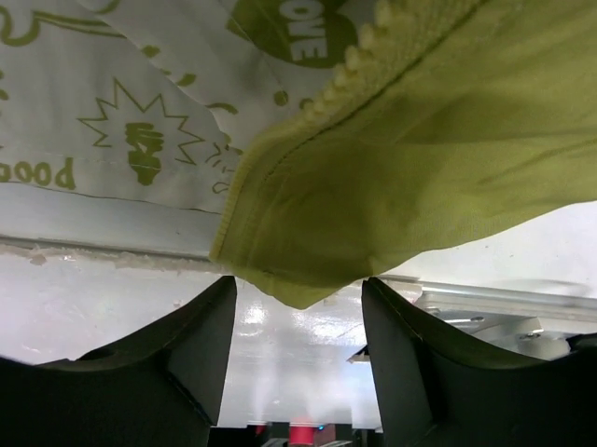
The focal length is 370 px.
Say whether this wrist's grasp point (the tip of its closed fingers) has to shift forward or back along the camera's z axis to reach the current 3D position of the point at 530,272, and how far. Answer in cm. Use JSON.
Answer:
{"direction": "forward", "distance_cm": 2.5}

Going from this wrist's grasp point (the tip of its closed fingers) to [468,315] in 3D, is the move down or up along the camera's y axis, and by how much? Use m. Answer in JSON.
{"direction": "down", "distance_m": 0.026}

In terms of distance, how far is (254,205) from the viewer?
0.121 metres

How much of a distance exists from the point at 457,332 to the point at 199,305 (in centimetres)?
7.0

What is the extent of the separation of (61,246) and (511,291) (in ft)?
0.714

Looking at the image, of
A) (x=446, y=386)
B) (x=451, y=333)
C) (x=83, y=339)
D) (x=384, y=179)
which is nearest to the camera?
(x=446, y=386)

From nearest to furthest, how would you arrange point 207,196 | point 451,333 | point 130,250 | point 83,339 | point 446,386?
point 446,386 → point 451,333 → point 207,196 → point 130,250 → point 83,339

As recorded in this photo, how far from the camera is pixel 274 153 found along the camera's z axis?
96 millimetres

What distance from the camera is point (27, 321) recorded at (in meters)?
0.223

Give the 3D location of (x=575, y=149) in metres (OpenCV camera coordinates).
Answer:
(0.065, -0.019, 0.087)

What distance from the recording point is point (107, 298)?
19.3 centimetres

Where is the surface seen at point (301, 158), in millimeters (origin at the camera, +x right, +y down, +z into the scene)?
(-1, -19, 99)

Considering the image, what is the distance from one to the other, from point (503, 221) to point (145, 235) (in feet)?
0.435

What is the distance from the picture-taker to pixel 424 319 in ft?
0.311

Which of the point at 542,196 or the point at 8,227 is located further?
the point at 8,227

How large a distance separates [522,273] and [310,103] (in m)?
0.148

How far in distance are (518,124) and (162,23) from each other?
76 millimetres

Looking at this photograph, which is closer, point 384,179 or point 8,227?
point 384,179

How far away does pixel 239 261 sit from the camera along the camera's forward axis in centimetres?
14.8

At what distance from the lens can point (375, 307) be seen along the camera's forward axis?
0.122 meters

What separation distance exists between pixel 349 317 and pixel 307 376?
14.7 cm

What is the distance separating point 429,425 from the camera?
0.071 metres

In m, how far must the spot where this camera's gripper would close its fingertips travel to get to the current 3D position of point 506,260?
0.095

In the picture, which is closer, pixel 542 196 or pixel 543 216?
pixel 542 196

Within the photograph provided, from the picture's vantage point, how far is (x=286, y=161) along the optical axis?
0.327 feet

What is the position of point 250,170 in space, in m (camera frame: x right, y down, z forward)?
(-0.016, -0.016, 0.105)

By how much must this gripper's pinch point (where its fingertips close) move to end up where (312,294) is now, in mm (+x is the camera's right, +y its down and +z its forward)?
(6, 7, 9)
